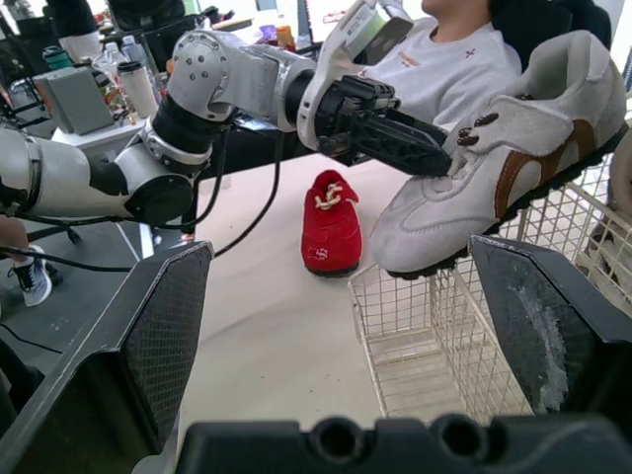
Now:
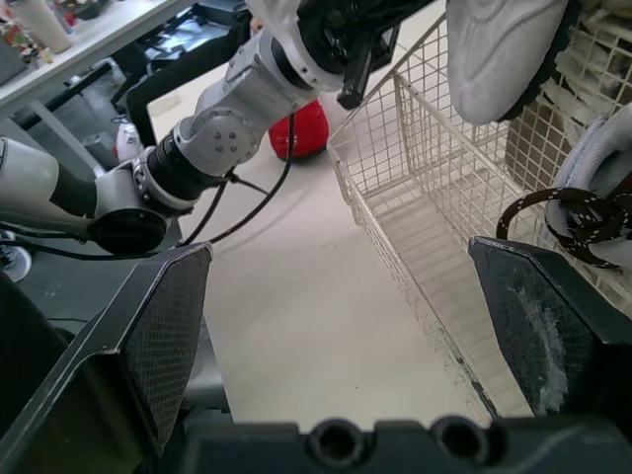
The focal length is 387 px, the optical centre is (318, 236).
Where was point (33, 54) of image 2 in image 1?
[122, 114]
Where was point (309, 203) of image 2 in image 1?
[321, 323]
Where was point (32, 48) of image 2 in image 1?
[124, 109]
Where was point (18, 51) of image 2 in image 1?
[112, 109]
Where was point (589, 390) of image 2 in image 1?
on the gripper
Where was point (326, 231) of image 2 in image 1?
[331, 359]
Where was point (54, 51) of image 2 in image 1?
[140, 116]
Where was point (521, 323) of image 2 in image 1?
on the gripper
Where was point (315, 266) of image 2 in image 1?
[309, 396]
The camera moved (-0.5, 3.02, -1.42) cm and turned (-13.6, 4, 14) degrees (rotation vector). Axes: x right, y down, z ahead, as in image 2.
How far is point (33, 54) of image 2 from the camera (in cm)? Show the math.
In image 1: (122, 114)
Lens distortion: small
Corrected for the turn = (122, 114) rotated by (13.6, -4, -14) degrees = (25, 61)
Shift in x = 25 - 33 = -8 px, too small to triangulate
Depth ≈ 104.1 cm
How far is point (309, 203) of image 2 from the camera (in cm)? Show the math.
In image 1: (321, 323)
Lens distortion: small
Corrected for the turn = (321, 323) rotated by (13.6, -4, -14) degrees = (304, 231)
Shift in y = 231 - 203 = 28 px
Pixels from centre = 231 - 236 = -5 px
Depth = (focal length · move down - pixels from centre · move ahead) / shift = (387 · 3.02 - (-5) · (-1.42)) / 28 = (1168.74 - 7.1) / 28 = 1161.64 / 28 = 41.5 cm
